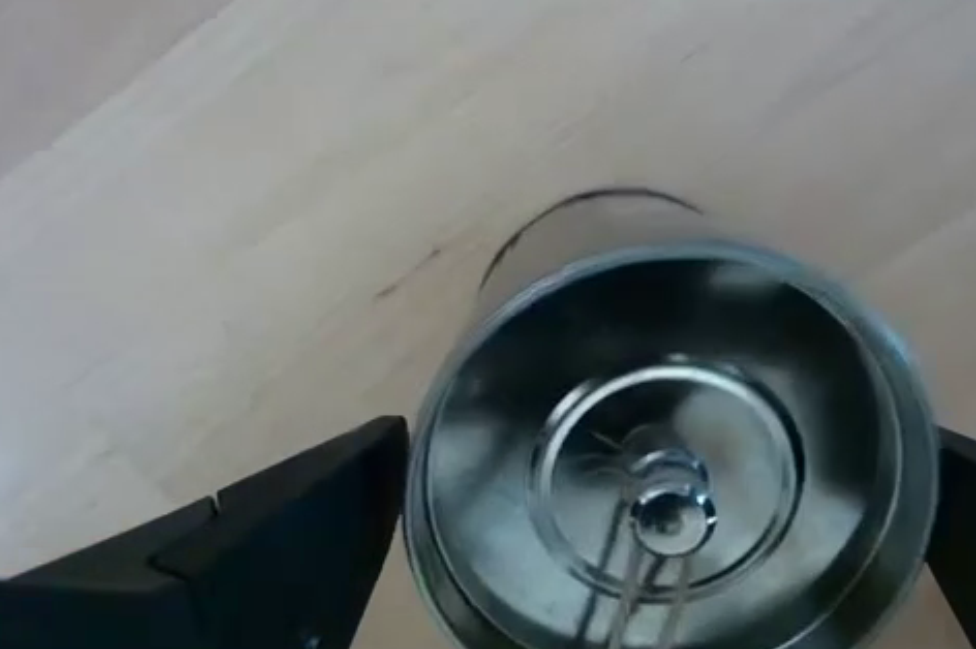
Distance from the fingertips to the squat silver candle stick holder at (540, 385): 2.9 cm.
